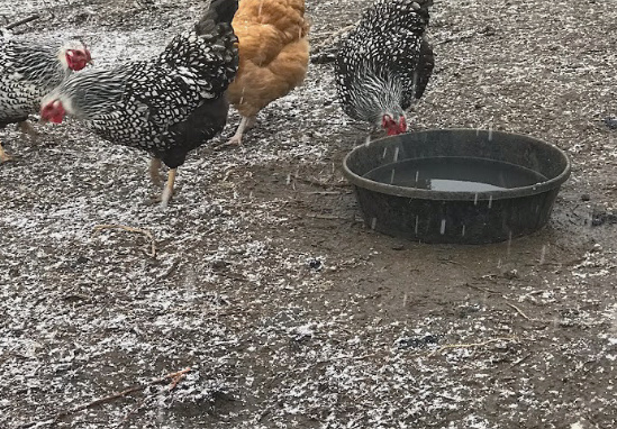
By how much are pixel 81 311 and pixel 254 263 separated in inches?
33.6

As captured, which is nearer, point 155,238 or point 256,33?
point 155,238

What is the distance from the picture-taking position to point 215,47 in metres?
4.31

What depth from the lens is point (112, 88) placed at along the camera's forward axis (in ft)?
14.1

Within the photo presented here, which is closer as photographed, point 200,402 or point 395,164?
point 200,402

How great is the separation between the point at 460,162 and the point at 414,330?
136 cm

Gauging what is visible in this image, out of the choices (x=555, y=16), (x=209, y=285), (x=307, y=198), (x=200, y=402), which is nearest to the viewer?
(x=200, y=402)

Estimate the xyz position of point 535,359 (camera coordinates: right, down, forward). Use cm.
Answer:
(87, 56, 309)

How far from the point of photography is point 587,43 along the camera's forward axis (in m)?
6.31

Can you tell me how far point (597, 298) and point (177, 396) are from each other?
181 centimetres

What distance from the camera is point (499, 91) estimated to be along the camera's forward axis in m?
5.59

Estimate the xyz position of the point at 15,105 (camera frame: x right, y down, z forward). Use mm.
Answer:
(-1796, -672, 4816)

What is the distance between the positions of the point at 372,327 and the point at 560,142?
2.17 m

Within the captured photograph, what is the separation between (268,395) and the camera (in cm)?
299

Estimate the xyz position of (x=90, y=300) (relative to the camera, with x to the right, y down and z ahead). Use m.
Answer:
(-1.01, 0.40, 3.65)

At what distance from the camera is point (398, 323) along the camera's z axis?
11.0ft

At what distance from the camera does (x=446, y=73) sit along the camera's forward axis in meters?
6.00

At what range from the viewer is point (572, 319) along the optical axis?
3.31 meters

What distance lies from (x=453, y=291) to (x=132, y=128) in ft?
6.29

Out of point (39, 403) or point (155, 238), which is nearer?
point (39, 403)

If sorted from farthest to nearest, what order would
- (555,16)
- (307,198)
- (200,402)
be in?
(555,16), (307,198), (200,402)

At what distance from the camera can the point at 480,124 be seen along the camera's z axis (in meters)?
5.16

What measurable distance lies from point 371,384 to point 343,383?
0.35 feet
